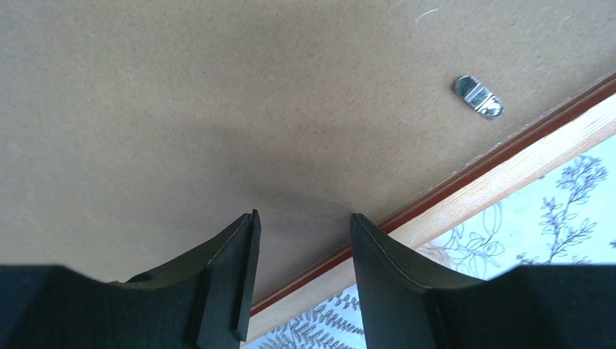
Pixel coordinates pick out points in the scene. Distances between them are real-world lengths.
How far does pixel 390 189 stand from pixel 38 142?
18.1 centimetres

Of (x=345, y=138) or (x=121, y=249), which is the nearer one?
(x=345, y=138)

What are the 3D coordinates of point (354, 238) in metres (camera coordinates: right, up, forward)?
(0.019, -0.026, 0.134)

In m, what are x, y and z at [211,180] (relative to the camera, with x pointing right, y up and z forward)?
(-0.049, -0.001, 0.155)

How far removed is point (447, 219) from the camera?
0.474 feet

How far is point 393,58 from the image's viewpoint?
0.394ft

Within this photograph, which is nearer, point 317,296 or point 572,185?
point 572,185

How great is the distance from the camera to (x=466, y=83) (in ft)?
0.399

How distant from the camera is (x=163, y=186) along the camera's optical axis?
16.1 centimetres

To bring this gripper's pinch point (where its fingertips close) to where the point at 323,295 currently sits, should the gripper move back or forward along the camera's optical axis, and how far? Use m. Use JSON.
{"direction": "forward", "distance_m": 0.023}

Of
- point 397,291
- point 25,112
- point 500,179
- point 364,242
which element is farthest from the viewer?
point 25,112

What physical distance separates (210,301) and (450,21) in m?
0.122

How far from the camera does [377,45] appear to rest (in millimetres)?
119

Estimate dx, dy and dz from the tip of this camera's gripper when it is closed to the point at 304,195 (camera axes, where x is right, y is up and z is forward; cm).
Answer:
(-0.1, 1.0, 0.2)

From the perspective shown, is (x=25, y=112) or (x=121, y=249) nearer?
(x=25, y=112)

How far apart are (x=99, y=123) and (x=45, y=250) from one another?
10.8 centimetres

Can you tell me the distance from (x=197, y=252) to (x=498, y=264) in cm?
14.9

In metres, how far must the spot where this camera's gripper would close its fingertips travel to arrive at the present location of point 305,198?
0.009

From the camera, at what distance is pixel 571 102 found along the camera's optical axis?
0.397ft

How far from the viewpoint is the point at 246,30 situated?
0.122 metres

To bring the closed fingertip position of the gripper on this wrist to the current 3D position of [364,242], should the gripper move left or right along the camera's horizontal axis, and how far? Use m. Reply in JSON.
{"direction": "right", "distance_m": 0.022}

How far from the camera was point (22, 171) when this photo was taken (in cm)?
17.1

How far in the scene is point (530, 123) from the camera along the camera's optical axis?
126 millimetres

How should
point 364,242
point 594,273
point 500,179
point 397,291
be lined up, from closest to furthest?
point 594,273
point 397,291
point 364,242
point 500,179

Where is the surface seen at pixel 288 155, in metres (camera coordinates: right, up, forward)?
(-0.010, 0.010, 0.143)

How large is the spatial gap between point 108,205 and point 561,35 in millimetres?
222

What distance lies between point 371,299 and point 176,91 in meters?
0.116
